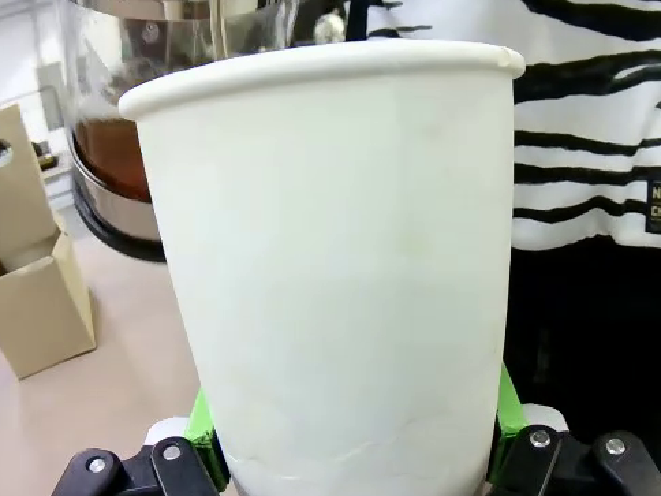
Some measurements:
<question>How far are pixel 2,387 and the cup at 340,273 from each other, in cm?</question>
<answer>42.1 cm</answer>
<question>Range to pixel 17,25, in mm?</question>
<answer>Depth: 4767 mm.</answer>
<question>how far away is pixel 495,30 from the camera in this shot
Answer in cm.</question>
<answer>Its depth is about 21.8 cm.</answer>
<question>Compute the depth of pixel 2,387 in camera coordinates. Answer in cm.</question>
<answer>It's roughly 35.7 cm from the lens.</answer>
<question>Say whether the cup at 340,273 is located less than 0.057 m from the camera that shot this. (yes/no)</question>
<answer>no</answer>
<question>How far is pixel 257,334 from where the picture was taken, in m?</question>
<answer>About 0.082 m from the camera.</answer>
